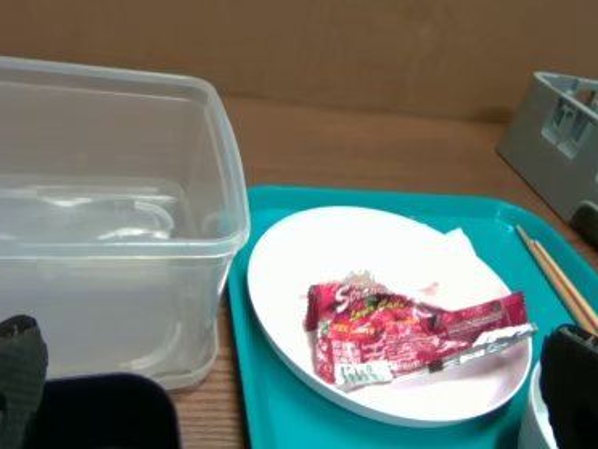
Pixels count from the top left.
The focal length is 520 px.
the red snack wrapper seen at x=388, y=337 side relative to gripper (left/right): Right
measured depth of the red snack wrapper seen at x=388, y=337: 31.0 centimeters
